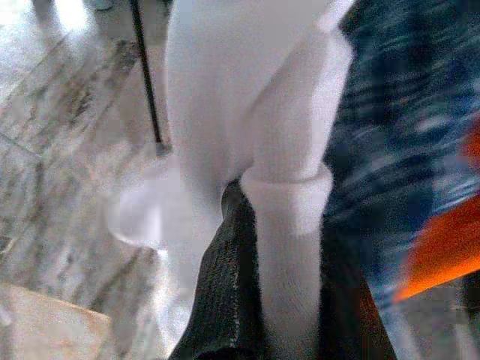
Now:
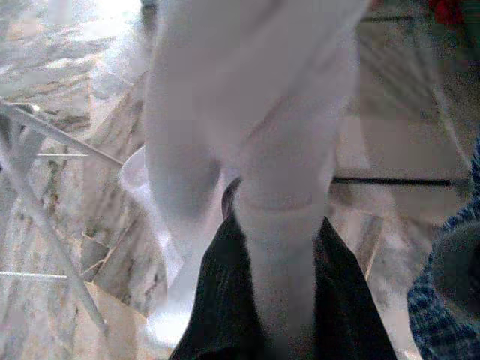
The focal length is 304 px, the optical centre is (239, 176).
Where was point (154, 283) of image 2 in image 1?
[68, 264]
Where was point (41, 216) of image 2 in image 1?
out of view
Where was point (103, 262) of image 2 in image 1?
[4, 253]
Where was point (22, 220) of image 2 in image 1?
out of view
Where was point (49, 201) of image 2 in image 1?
out of view
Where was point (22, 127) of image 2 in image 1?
out of view
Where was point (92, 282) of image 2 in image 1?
out of view
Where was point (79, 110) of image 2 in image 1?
out of view
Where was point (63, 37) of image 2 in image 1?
out of view
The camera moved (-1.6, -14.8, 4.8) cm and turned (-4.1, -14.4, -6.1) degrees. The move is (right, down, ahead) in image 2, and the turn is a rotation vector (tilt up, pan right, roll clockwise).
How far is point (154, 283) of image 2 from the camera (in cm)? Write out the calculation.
Same point in image 1: (68, 264)
Lens distortion: small
Corrected for the turn = (68, 264) rotated by (4.1, 14.4, 6.1) degrees = (153, 221)
Parallax in y = 221 − 283 = -62 px
Pixels from centre = 221 − 176 = 45 px
Depth = (focal length × move down − pixels from centre × move ahead) / parallax = (304 × (-14.8) − 45 × 4.8) / (-62) = (-4499.2 − 216) / (-62) = -4715.2 / (-62) = 76.1 cm
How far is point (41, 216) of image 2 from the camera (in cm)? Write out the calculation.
Same point in image 1: out of view, so can't triangulate
Depth by eye ≈ 50.6 cm
